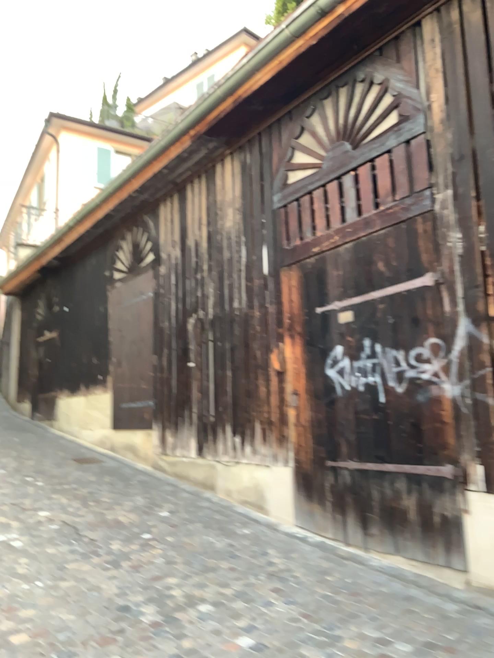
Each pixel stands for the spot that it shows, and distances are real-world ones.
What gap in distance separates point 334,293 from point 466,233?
135 cm

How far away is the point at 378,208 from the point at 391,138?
56cm

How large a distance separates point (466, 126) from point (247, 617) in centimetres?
359

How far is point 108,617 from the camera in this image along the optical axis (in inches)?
131

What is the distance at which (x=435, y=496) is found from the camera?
400cm

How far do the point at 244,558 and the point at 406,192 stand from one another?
3.15 meters

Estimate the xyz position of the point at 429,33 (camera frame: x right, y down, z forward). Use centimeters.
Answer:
(138, -224, 422)

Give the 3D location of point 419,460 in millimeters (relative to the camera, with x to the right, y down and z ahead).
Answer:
(1275, 991, 4129)

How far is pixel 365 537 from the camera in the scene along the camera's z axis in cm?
452

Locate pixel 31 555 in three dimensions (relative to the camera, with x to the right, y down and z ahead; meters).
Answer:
(-1.70, 1.79, 4.34)

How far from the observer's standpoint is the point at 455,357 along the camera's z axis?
12.8ft

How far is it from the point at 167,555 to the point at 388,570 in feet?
5.62

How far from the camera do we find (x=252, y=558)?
4.40m

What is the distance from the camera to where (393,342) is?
4379 mm

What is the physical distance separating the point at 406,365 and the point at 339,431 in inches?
36.7

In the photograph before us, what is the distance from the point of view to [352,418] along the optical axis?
15.4 ft

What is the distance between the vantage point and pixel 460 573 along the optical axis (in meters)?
3.81

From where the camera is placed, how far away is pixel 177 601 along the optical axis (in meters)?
3.56
